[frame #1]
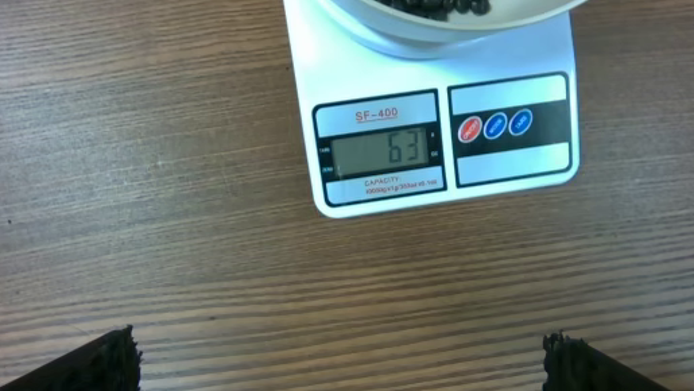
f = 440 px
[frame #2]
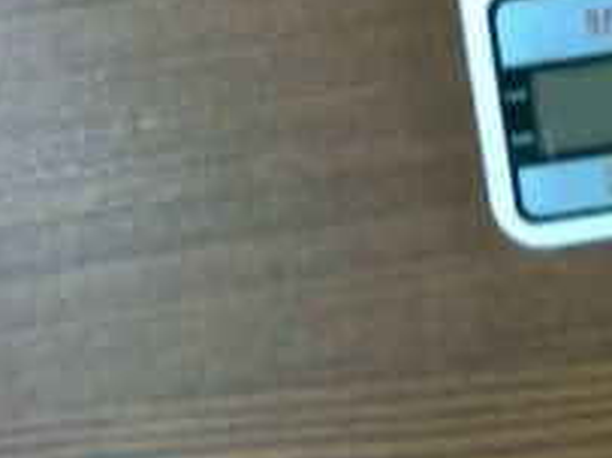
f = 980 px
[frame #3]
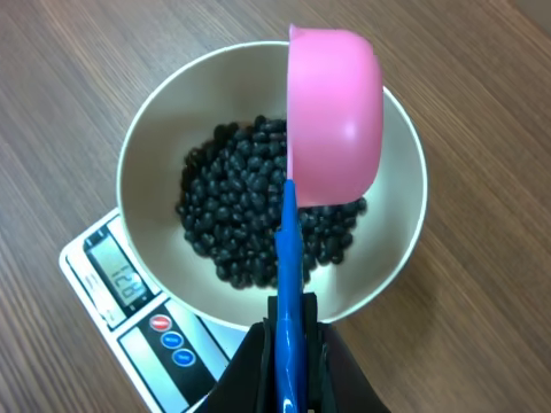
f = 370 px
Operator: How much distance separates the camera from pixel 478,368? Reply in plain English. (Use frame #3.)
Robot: Pixel 478,368 is at a depth of 26.6 cm.
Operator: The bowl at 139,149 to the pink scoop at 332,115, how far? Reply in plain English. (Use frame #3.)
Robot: The distance of the bowl at 139,149 from the pink scoop at 332,115 is about 13.1 cm.
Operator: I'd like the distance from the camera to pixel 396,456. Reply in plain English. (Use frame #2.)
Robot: The picture puts pixel 396,456 at a depth of 26.2 cm.
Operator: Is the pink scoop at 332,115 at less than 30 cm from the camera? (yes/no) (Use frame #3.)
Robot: Yes.
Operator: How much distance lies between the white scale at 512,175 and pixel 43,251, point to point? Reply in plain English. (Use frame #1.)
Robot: Measured in 3D, the distance from the white scale at 512,175 to pixel 43,251 is 27.0 cm.
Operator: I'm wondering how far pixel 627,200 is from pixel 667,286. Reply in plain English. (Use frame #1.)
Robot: Pixel 667,286 and pixel 627,200 sit about 6.2 cm from each other.
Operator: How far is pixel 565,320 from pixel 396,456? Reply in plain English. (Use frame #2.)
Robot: The Euclidean distance from pixel 565,320 to pixel 396,456 measures 5.7 cm.
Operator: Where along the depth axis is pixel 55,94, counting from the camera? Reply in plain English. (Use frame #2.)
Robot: The camera sees pixel 55,94 at a depth of 27.3 cm.
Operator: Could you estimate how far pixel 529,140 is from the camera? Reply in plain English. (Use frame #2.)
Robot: The distance between the lens and pixel 529,140 is 23.0 cm.
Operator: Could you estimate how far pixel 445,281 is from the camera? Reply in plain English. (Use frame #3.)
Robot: The camera is separated from pixel 445,281 by 28.5 cm.
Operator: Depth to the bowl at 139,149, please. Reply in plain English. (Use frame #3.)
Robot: The estimated depth of the bowl at 139,149 from the camera is 21.7 cm.
